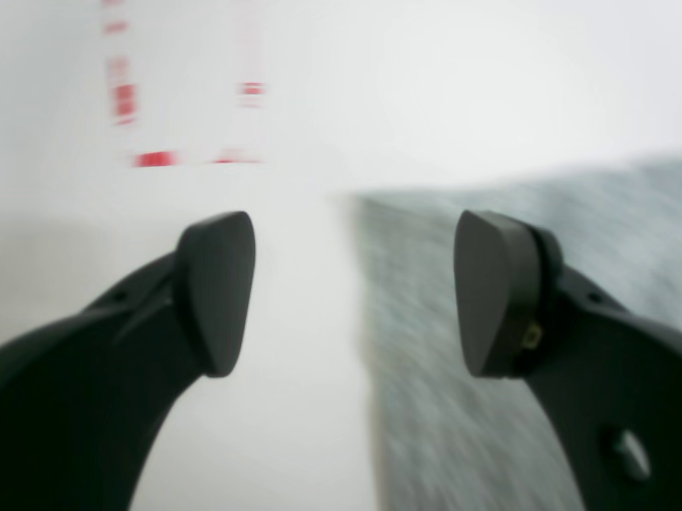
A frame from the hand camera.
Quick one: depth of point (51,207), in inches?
9.8
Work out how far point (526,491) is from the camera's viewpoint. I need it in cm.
17.6
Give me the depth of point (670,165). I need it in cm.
17.4
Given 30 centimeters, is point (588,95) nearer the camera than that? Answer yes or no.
yes
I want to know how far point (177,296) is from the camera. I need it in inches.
3.2
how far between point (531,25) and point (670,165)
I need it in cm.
9.9
